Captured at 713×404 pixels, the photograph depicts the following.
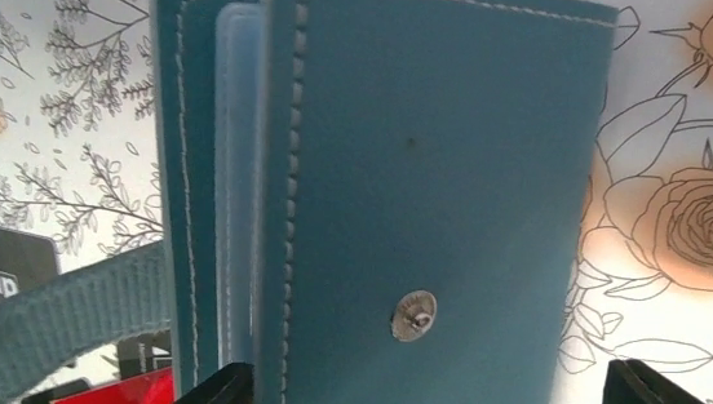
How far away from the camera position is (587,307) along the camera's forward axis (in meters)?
0.12

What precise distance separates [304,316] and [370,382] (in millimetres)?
20

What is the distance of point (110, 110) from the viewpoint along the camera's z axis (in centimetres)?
18.6

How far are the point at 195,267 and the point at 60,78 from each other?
0.437 feet

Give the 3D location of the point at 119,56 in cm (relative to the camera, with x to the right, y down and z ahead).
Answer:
(-7.1, -4.4, 17.8)

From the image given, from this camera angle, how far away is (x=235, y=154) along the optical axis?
0.08 meters

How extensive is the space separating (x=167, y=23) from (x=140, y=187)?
0.386 feet

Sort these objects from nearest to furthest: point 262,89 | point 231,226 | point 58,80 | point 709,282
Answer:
point 262,89 → point 231,226 → point 709,282 → point 58,80

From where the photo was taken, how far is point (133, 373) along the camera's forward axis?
0.701ft

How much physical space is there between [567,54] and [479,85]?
0.076 feet

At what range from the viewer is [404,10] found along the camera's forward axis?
7.1 centimetres

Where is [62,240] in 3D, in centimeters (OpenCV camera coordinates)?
(-10.6, 1.4, 21.7)

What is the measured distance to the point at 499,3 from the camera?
80 millimetres

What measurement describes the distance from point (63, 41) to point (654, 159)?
0.18 m

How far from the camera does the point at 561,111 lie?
0.10 meters

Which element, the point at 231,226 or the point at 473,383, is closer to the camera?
the point at 231,226

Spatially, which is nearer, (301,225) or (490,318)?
(301,225)

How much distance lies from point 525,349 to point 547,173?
40mm

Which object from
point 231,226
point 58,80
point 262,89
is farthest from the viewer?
point 58,80

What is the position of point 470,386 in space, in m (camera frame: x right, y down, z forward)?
(0.023, 0.036, 0.108)

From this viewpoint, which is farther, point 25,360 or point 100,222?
point 100,222

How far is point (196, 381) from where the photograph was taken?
0.335 ft

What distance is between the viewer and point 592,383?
12.5 cm
